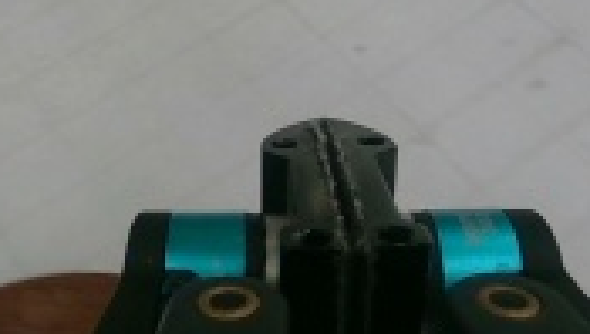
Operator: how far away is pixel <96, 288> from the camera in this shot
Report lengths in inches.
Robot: 5.7 inches
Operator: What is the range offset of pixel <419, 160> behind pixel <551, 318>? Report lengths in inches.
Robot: 4.2 inches
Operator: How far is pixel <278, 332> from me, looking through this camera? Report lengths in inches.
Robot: 2.4 inches
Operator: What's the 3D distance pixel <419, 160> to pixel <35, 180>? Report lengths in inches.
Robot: 3.6 inches
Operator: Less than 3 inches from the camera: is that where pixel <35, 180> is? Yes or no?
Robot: no
